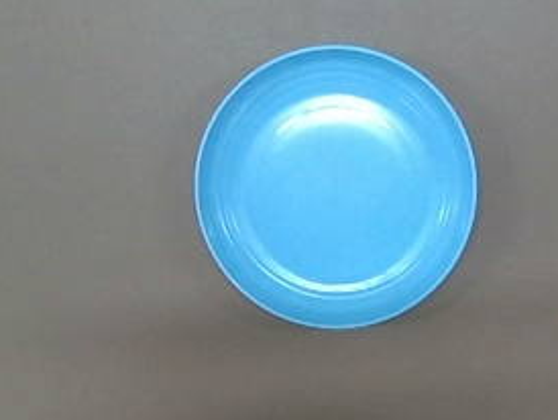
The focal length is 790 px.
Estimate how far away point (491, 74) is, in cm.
56.4
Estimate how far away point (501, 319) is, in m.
0.603
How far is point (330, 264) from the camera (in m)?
0.583
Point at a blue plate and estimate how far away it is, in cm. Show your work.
Position in the image: (335, 168)
Edges: (336, 45), (336, 327)
Span in pixels = 327 - 45 = 282 px
Actual span ≈ 19.7 cm
Depth = focal length * actual span / span in pixels = 790 * 19.7 / 282 = 55.2 cm
